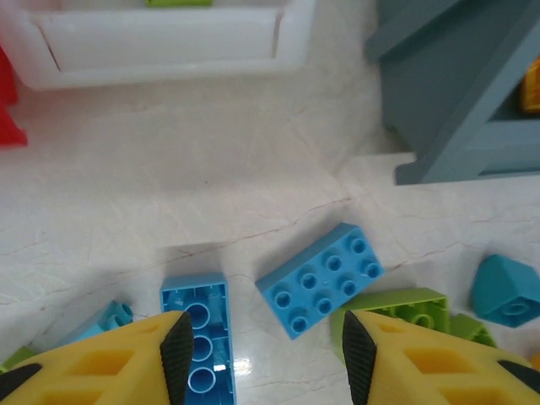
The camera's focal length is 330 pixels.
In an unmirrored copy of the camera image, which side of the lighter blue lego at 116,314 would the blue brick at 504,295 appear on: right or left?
Right.
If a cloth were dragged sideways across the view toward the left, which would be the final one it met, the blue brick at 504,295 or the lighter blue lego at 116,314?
The lighter blue lego.
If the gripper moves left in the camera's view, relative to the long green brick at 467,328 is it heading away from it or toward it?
Away from it.
